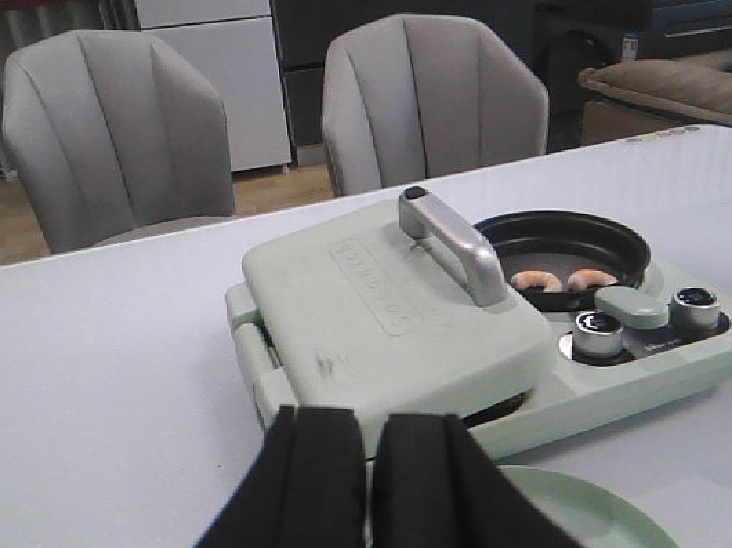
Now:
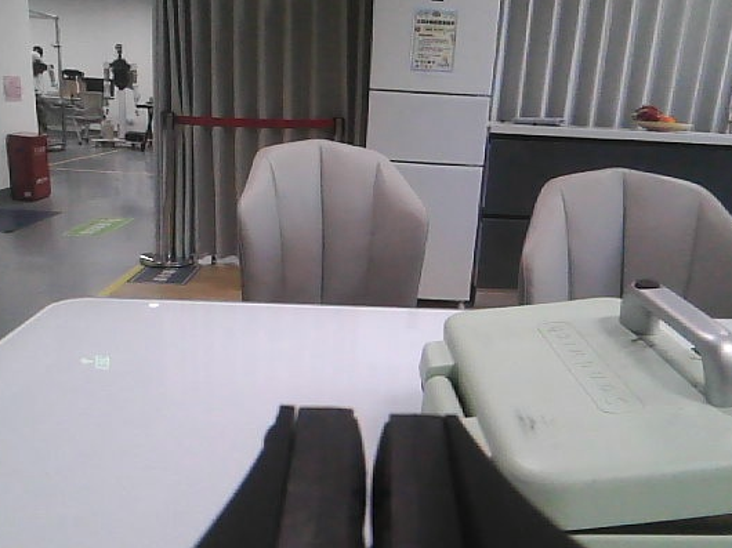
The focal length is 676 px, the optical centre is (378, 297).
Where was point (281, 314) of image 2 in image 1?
[79, 263]
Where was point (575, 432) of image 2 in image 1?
[367, 365]
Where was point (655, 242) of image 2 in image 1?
[444, 87]
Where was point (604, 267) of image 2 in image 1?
[402, 121]
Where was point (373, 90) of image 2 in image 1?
out of view
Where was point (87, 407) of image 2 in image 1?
out of view
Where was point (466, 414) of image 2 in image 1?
[275, 365]
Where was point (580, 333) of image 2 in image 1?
[367, 248]
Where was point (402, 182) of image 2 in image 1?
[184, 65]
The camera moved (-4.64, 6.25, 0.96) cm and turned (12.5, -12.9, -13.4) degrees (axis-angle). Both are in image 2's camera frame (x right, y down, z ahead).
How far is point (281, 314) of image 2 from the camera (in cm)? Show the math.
In image 1: (79, 263)
Lens distortion: small
Without the rotation = (79, 263) rotated by (-12.5, 12.9, 13.4) degrees = (244, 361)
Shift in y = 361 - 314 = 47 px
Pixels from centre = 361 - 297 = 64 px
Depth = (focal length · move down - pixels from centre · move ahead) / shift = (676 · 6.25 - 64 · 0.96) / 47 = (4225 - 61.44) / 47 = 4163.56 / 47 = 88.6 cm
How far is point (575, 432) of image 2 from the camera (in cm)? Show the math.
In image 1: (367, 365)
Lens distortion: small
Without the rotation = (367, 365) rotated by (-12.5, 12.9, 13.4) degrees = (489, 536)
Shift in y = 536 - 432 = 104 px
Pixels from centre = 536 - 297 = 239 px
Depth = (focal length · move down - pixels from centre · move ahead) / shift = (676 · 6.25 - 239 · 0.96) / 104 = (4225 - 229.44) / 104 = 3995.56 / 104 = 38.4 cm
